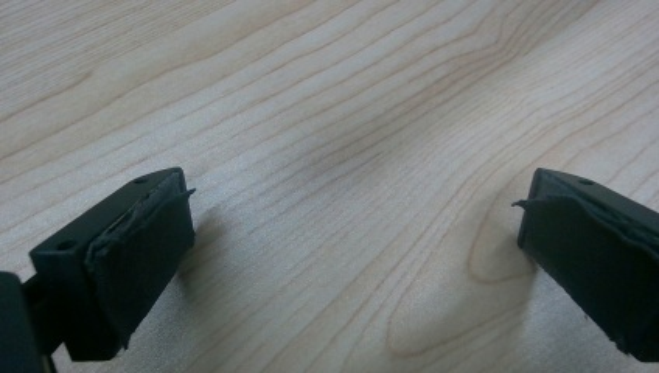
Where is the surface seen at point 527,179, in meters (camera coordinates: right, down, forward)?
(0.063, -0.002, 0.106)

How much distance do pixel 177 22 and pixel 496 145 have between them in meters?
0.124

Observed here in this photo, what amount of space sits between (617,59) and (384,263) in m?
0.119

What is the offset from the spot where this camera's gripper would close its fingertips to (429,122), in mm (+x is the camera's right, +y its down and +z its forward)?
(23, -28, 0)

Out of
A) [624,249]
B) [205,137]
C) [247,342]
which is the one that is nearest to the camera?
[624,249]

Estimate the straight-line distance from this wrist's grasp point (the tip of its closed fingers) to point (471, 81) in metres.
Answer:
0.060

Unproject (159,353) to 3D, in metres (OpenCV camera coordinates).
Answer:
(-0.043, 0.043, 0.085)

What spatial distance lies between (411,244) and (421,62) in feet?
0.221

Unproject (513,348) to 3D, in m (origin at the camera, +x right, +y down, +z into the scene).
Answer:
(0.049, 0.043, 0.087)

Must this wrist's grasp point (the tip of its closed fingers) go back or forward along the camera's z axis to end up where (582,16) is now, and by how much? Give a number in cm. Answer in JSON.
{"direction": "forward", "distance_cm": 2.1}

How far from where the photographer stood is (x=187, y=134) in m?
0.109

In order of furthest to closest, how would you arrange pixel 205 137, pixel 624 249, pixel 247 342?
pixel 205 137, pixel 247 342, pixel 624 249

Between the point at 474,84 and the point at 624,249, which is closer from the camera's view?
the point at 624,249

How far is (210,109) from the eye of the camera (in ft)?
0.370

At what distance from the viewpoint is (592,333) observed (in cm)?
8.6

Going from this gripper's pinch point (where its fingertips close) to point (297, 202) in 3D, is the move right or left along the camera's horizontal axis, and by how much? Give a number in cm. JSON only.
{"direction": "left", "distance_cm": 2.0}

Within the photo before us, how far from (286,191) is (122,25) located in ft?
0.307

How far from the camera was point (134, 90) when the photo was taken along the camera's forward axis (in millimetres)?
115

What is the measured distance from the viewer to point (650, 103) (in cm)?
11.8

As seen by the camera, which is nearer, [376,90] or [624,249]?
[624,249]

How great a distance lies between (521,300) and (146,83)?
137 mm

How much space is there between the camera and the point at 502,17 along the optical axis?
0.432ft

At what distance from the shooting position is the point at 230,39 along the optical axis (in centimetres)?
12.4

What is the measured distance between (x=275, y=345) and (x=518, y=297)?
6.7 cm

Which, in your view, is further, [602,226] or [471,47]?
[471,47]

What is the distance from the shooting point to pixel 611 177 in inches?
4.19

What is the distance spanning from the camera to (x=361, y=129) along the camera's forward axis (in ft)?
0.364
